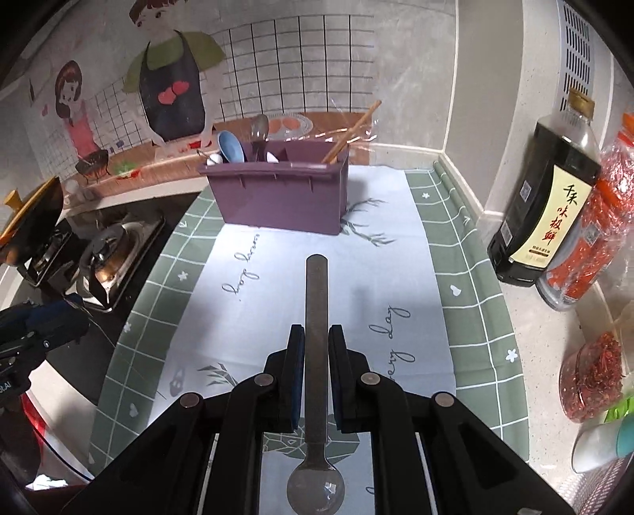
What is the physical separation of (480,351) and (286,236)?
0.279 m

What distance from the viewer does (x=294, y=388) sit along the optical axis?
7.8 cm

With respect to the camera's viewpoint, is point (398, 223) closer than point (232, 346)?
No

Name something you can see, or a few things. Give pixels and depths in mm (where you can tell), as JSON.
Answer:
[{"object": "blue spoon", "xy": [231, 146], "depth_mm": 317}, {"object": "dark long-handled spoon", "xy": [316, 340], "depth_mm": 119}, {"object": "red-packed bottle", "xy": [590, 234]}, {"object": "green-and-white mat", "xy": [467, 301], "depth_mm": 244}]

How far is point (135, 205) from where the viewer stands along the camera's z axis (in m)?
0.440

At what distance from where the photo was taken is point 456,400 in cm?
6.4

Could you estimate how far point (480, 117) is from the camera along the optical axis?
0.778ft

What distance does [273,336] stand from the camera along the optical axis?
9.35 inches

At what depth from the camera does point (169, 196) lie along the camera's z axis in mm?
438

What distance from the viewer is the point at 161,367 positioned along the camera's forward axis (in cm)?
21.3

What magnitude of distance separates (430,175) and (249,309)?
39.5 cm

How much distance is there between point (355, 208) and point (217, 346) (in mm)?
274

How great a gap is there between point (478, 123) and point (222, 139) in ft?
1.238

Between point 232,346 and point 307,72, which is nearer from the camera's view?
point 232,346

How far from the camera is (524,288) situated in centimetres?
24.9

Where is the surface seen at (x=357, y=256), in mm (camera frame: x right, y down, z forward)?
(51, -16, 299)

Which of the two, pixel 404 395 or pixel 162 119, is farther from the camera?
pixel 162 119

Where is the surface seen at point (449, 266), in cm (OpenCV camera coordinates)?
(17.1, -0.4, 27.9)
